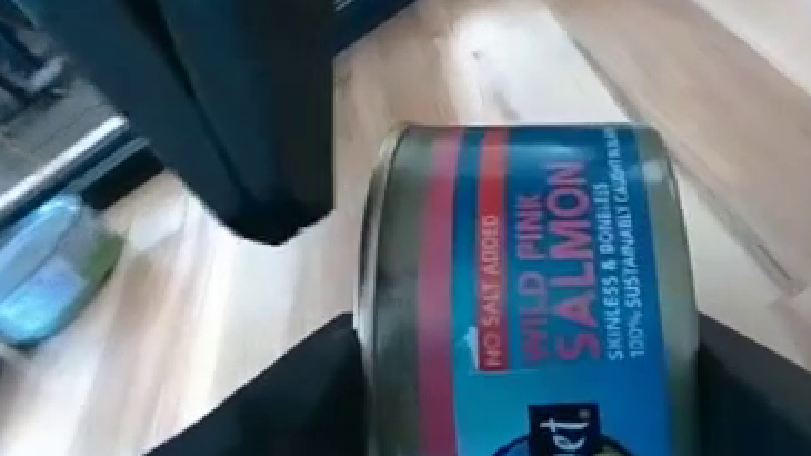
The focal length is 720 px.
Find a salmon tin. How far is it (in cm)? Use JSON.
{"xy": [529, 352], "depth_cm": 9.0}
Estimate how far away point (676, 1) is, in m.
0.271
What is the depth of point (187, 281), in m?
0.334
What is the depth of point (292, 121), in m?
0.078
